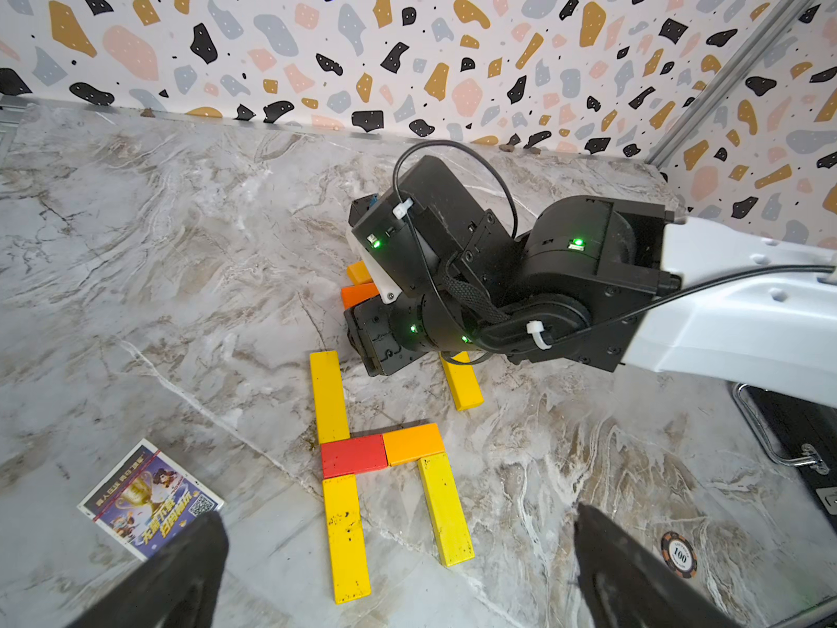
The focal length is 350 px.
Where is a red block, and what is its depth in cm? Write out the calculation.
Location: (350, 456)
Edge pixels: (322, 461), (384, 450)
Size in the image = sqrt((384 - 322)**2 + (461 - 450)**2) = 63 px
True size ~ 5.9 cm
Depth = focal length * true size / size in the image = 350 * 5.9 / 63 = 32.8 cm
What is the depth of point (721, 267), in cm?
15.8
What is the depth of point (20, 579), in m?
0.258
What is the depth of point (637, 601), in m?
0.069
